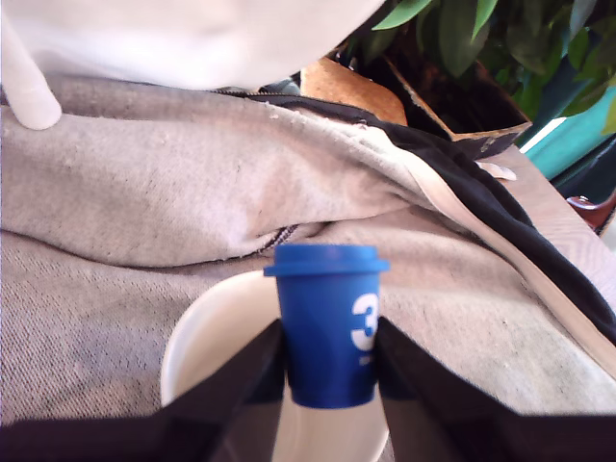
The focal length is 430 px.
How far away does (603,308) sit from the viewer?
11.31 inches

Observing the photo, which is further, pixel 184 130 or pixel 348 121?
pixel 348 121

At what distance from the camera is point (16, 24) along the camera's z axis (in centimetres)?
17.6

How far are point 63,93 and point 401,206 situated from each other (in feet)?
0.728

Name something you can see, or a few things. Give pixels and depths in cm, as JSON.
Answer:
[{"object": "blue coffee capsule", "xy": [330, 322], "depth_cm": 10.7}, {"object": "white bowl", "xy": [217, 349], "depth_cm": 17.0}]

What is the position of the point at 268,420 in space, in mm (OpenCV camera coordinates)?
(-10, 46, 105)

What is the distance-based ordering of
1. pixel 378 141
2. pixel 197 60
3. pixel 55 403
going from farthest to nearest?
pixel 378 141 → pixel 197 60 → pixel 55 403

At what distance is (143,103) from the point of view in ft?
0.828

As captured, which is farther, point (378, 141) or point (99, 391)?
point (378, 141)

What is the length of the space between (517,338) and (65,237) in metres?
0.268

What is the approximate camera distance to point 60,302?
0.212m

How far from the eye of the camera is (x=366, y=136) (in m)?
0.306

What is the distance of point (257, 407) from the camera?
9.6cm

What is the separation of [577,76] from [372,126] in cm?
23.6

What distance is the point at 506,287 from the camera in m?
0.308

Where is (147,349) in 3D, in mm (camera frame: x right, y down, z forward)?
(-80, 59, 216)

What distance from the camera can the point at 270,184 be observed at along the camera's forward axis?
0.880ft

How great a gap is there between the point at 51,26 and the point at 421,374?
202 mm
